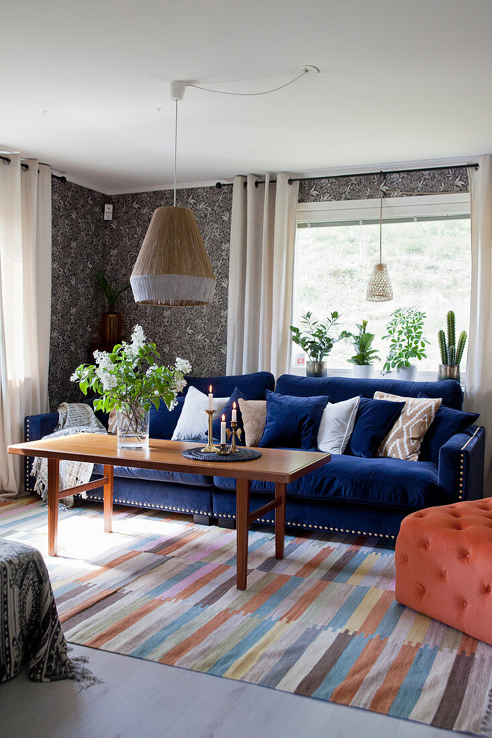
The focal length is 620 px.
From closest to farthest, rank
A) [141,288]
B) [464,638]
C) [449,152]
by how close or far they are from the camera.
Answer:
[464,638] < [141,288] < [449,152]

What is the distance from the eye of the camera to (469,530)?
2.50 m

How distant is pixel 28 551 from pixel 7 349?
2.71 m

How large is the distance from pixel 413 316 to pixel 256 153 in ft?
5.64

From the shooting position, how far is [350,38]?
2797 millimetres

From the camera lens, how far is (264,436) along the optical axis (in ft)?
13.5

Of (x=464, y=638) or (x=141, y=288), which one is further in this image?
(x=141, y=288)

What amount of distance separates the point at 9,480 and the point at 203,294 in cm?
248

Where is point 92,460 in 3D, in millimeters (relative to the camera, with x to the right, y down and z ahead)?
(-753, 451, 3061)

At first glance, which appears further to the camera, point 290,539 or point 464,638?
point 290,539

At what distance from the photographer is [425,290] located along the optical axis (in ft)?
16.0

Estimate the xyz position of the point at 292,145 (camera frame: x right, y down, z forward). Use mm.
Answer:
(329, -1565, 4363)

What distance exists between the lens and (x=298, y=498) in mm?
3652

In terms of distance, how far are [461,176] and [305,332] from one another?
1651mm

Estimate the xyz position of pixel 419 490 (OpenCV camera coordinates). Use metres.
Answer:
(0.92, 0.65, 3.31)

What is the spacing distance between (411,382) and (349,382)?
43cm

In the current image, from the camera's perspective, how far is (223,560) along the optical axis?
10.7ft

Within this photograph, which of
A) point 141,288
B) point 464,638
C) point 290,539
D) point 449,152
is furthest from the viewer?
point 449,152

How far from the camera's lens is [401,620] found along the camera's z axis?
2.57 m

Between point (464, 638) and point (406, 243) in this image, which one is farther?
point (406, 243)

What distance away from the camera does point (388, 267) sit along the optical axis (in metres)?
4.96

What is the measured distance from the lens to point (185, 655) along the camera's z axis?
2242 mm

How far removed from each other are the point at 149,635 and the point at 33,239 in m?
3.34
